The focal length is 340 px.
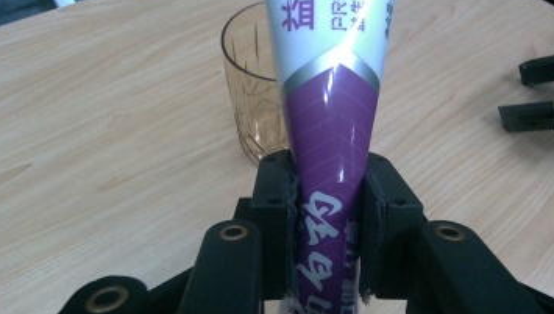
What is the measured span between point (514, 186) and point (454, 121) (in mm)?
74

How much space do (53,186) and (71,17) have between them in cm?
21.8

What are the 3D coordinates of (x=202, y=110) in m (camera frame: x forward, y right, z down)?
(0.306, -0.066, -0.041)

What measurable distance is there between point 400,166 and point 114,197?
22.4 cm

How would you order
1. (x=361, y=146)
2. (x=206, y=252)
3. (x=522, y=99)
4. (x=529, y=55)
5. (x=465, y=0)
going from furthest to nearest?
1. (x=465, y=0)
2. (x=529, y=55)
3. (x=522, y=99)
4. (x=361, y=146)
5. (x=206, y=252)

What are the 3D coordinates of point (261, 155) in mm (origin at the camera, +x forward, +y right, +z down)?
(256, -11, -1)

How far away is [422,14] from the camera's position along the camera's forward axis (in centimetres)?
38.8

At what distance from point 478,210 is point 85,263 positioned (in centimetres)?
28.7

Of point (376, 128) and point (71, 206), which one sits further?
point (376, 128)

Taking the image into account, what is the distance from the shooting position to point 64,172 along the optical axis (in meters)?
0.270

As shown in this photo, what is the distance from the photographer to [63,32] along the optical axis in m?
0.368

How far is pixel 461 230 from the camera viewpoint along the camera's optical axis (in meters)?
0.071

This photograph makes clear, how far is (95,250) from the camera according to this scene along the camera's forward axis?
23.4 cm

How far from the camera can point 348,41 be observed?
8.1 cm

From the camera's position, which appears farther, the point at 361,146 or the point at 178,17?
the point at 178,17

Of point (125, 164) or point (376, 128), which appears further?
point (376, 128)

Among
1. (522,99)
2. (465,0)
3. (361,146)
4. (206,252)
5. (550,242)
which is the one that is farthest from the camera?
(465,0)

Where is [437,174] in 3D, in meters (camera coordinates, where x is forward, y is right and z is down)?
(0.270, 0.131, 0.014)

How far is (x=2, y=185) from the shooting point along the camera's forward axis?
0.263 meters

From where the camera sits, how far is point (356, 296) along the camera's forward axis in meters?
0.092

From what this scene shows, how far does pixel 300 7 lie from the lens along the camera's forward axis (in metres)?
0.081

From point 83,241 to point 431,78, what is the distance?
1.086ft

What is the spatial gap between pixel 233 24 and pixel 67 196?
177 mm
